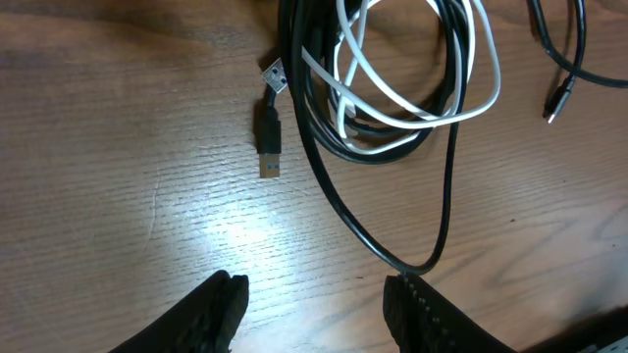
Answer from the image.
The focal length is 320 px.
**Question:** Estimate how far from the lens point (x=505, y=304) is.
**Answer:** It's 33.6cm away.

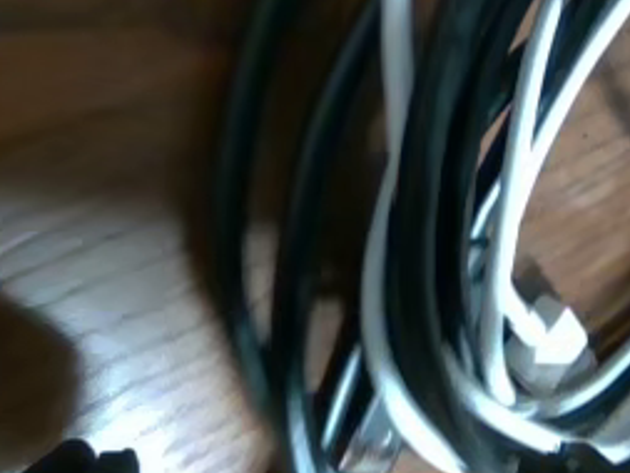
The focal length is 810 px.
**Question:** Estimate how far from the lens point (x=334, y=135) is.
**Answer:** It's 10.2cm away.

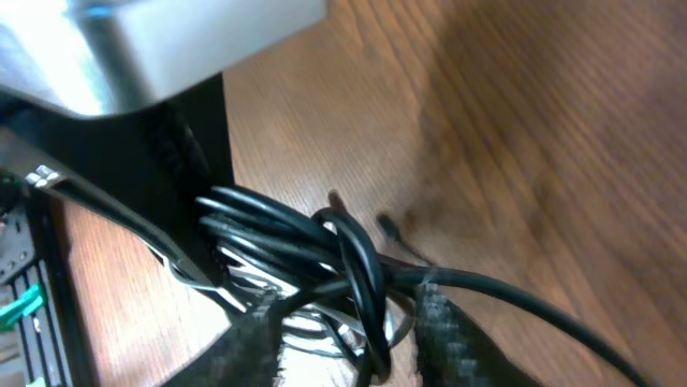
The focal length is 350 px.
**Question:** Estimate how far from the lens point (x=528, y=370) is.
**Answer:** It's 22.2cm away.

